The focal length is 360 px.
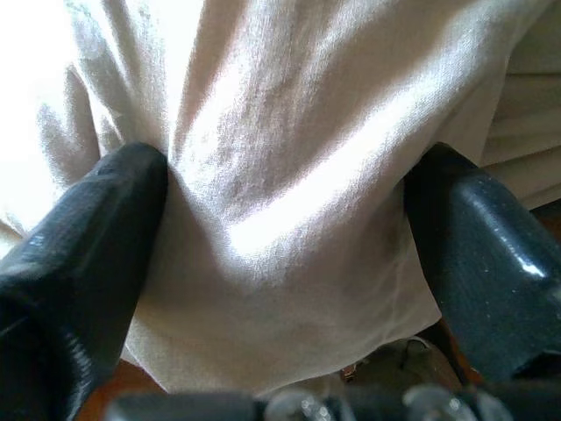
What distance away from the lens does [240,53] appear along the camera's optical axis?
0.069m

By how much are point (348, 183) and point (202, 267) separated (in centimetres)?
4.2

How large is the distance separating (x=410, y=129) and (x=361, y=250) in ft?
0.108

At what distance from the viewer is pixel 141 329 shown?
0.094 m

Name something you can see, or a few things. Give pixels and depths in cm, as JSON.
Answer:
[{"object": "cloth", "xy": [280, 149], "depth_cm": 7.5}]

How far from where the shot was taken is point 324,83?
0.225ft

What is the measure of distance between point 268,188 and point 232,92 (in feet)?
0.071

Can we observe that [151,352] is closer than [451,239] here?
No

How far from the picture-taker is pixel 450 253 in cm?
7.3

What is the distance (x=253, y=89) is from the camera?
7.1 cm

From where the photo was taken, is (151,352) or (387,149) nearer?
(387,149)

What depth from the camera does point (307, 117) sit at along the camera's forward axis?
7.1 cm

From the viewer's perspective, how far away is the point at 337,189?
71 millimetres

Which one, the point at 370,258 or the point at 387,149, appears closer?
the point at 387,149

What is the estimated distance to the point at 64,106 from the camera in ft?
0.274

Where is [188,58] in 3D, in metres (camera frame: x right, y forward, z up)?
(-0.019, 0.072, 0.031)

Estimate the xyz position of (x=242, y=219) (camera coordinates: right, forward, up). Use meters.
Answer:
(-0.009, 0.083, -0.003)

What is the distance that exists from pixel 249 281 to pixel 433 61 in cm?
6.1
